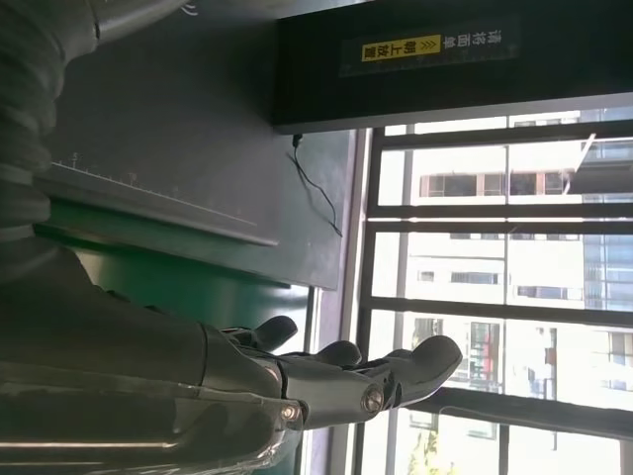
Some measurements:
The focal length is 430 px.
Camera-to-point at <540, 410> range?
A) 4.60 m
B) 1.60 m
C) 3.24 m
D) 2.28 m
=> D
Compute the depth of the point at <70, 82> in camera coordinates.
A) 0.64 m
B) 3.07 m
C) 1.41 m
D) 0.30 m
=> D
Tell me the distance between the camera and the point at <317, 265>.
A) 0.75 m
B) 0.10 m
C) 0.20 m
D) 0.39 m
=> A
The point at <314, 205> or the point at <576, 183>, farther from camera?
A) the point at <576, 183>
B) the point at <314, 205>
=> A
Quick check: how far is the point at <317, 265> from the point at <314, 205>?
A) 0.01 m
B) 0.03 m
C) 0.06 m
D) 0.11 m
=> D
